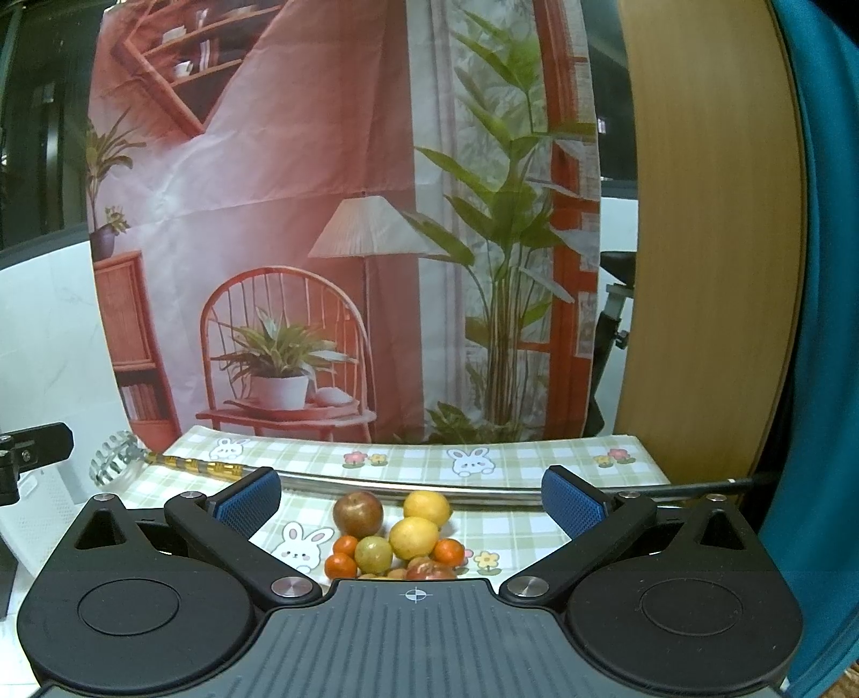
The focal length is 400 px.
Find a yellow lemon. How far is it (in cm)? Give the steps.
Pixel: (428, 505)
Endpoints: (405, 499), (450, 514)
Span in the image = √((450 - 405)² + (514 - 499)²) = 47 px
Physical span ≈ 6.1 cm
Distance = focal length · physical span / span in the image = 400 · 6.1 / 47 = 51.9 cm
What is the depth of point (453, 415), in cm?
91.5
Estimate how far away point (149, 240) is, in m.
0.761
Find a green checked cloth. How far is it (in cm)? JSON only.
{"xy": [502, 541], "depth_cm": 48.4}
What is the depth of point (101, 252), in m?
0.763
